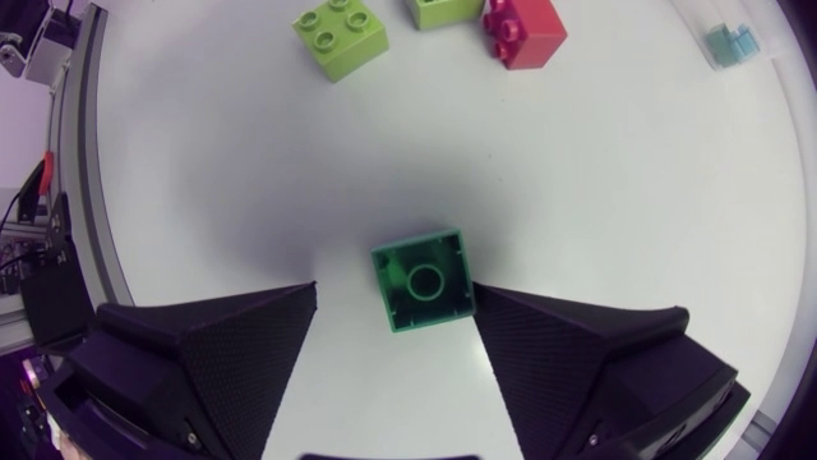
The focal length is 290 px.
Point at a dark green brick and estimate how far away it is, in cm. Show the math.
Location: (424, 280)
Endpoints: (414, 240), (434, 323)
Size in the image = sqrt((434 - 414)^2 + (323 - 240)^2) = 85 px
Real size: about 3.2 cm
Distance from the camera = focal length * real size / size in the image = 290 * 3.2 / 85 = 10.9 cm
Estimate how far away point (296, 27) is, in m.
0.105
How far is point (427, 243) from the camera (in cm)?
10.7
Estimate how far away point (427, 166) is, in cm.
12.0
